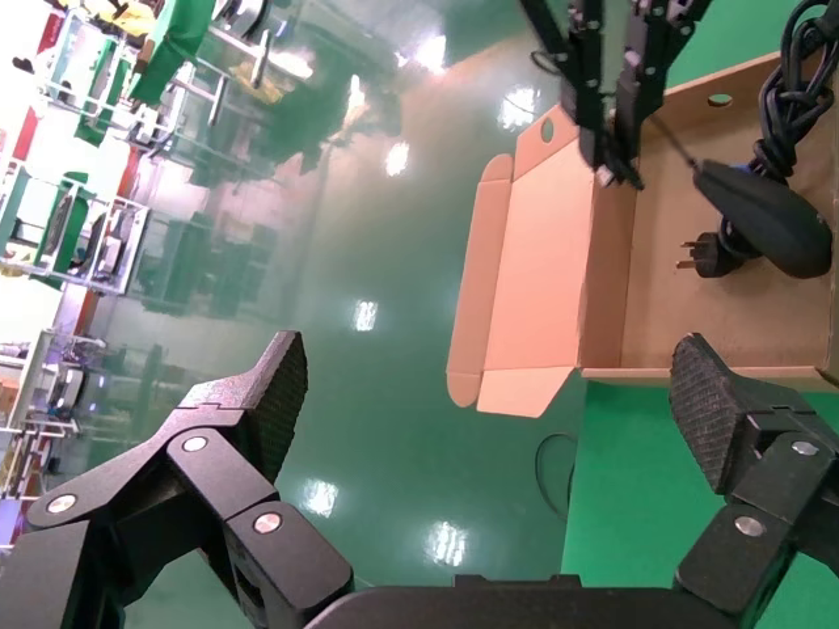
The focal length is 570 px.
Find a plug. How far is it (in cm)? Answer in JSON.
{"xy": [712, 261], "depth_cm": 43.4}
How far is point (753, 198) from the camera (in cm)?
35.0
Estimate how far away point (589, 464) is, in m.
0.499
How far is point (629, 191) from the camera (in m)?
0.516
